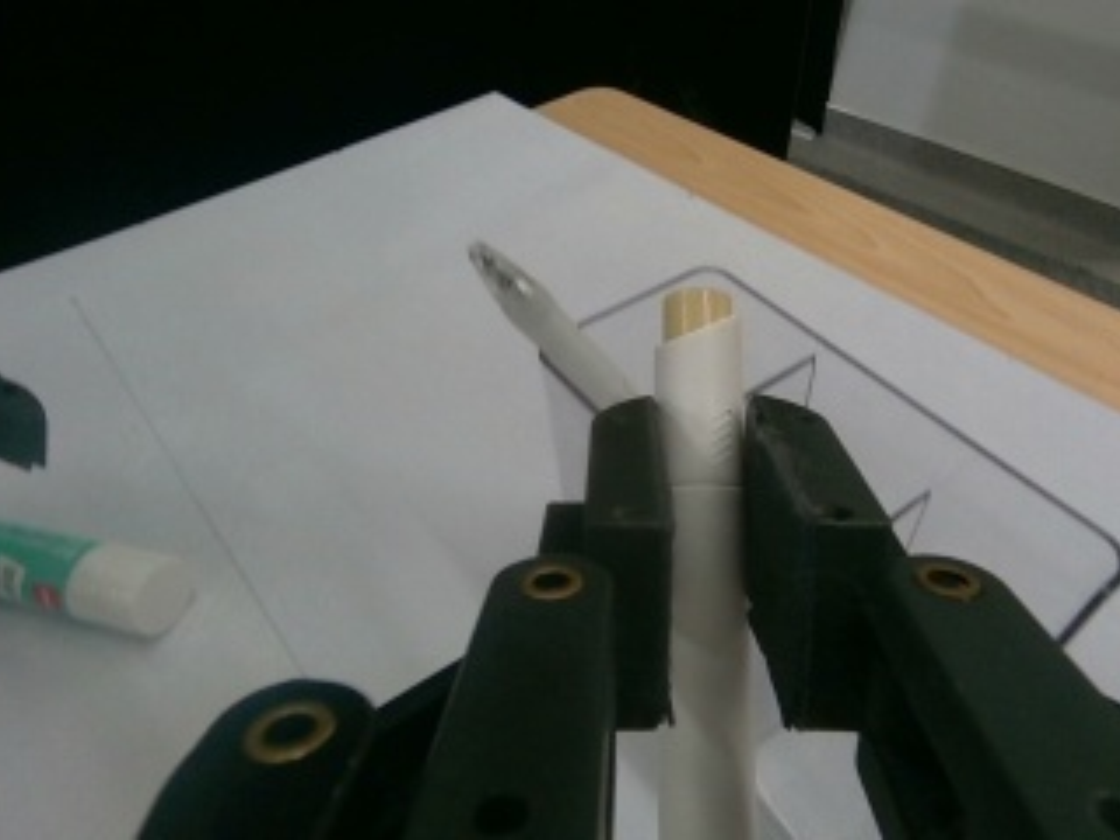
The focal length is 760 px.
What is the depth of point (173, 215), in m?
0.438
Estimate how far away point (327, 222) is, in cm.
43.1
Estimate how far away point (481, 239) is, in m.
0.414
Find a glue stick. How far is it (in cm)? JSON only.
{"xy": [110, 586], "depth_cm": 23.8}
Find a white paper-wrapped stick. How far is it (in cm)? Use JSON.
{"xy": [705, 586], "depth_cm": 8.9}
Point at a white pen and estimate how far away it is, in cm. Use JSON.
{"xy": [572, 355], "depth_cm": 18.7}
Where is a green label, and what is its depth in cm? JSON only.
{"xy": [5, 561], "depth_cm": 24.4}
